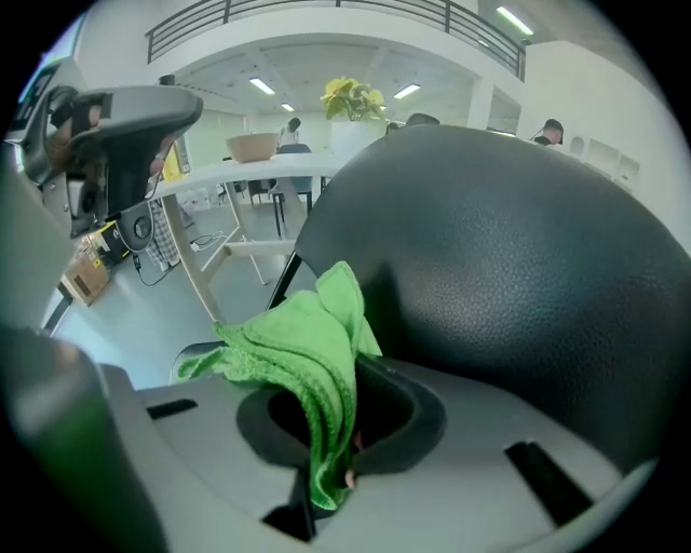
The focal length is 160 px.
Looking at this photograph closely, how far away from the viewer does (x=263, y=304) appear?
35.29 inches

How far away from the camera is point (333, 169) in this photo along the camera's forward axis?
180 millimetres

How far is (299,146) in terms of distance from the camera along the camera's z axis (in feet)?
4.267

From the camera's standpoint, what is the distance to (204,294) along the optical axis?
0.420 metres

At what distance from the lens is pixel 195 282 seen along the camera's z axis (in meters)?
0.384

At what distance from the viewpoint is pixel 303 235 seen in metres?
0.197

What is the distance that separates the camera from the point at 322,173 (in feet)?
0.603
